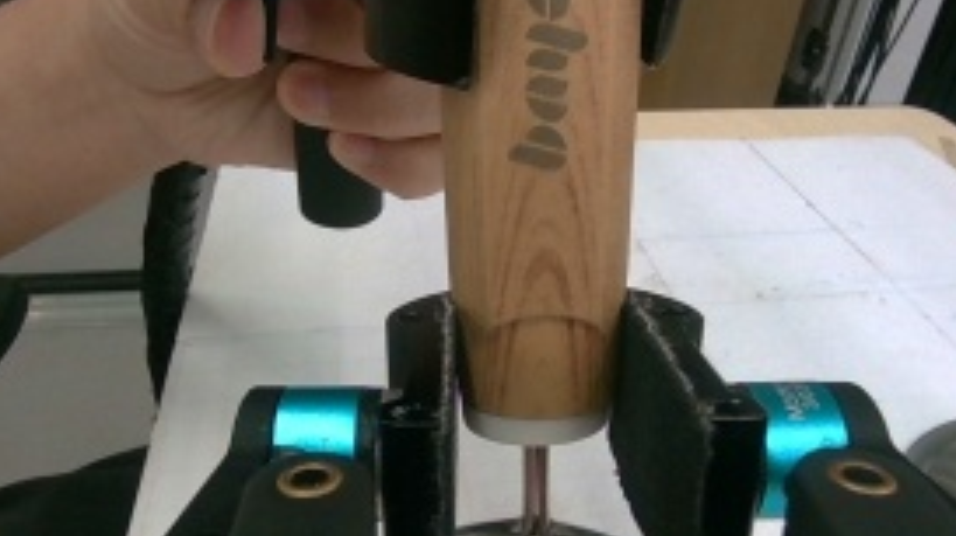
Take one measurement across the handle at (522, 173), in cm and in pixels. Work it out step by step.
Actual span ≈ 2.0 cm
Edges: (445, 169), (627, 179)
Span in the image = √((627 - 445)² + (179 - 169)²) = 182 px
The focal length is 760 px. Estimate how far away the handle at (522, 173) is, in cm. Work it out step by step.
Distance from the camera = focal length × actual span / span in the image = 760 × 2.0 / 182 = 8.4 cm
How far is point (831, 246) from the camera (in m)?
0.44
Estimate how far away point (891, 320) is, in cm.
38.6
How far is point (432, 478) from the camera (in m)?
0.07
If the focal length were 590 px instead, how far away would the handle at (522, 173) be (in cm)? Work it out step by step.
Distance from the camera = focal length × actual span / span in the image = 590 × 2.0 / 182 = 6.5 cm
